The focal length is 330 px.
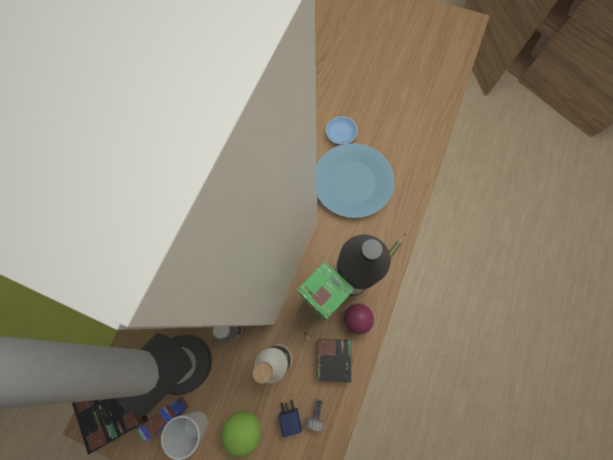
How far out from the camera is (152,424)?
0.637m

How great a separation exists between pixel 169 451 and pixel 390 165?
0.788m

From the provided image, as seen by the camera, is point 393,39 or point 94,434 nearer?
point 94,434

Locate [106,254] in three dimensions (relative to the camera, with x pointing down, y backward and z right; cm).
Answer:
(1.4, -18.8, -11.5)

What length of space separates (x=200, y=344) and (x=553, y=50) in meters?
1.831

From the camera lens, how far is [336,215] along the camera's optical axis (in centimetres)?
83.1

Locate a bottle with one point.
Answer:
[272,364]

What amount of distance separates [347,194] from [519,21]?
117.7cm

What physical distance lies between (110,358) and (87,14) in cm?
42.3

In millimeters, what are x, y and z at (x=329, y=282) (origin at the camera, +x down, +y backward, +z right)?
(92, -574, 39)

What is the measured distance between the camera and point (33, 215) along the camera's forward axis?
0.644 ft

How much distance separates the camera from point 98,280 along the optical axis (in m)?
0.184

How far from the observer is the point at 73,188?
20.0 centimetres

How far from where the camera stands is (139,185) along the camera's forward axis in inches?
7.84

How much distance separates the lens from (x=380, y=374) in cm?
131.9

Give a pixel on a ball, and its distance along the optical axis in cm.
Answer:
(358, 319), 69.6 cm

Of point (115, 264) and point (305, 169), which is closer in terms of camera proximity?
point (115, 264)

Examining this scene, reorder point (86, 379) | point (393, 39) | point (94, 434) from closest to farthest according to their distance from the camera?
1. point (86, 379)
2. point (94, 434)
3. point (393, 39)

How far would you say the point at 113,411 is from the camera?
2.248ft
